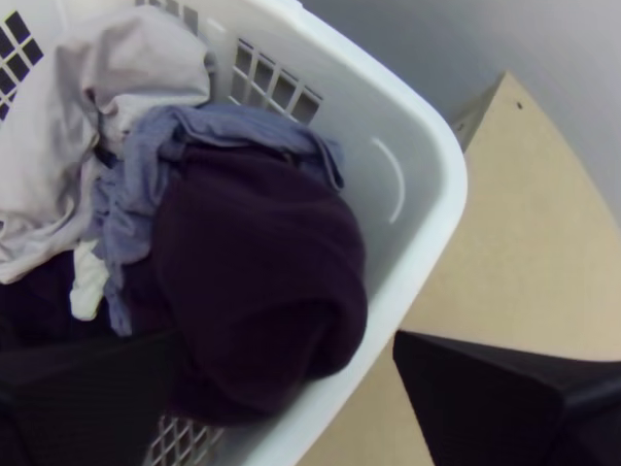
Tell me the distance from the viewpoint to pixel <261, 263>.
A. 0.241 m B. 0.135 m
B
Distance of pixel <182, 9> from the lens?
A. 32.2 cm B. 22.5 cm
B
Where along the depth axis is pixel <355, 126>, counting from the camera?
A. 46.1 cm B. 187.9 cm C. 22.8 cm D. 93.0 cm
C
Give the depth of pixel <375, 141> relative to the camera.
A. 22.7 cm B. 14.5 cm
A
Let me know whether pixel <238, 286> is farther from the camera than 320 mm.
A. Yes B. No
B
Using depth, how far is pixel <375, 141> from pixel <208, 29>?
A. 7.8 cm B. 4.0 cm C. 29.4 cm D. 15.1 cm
D
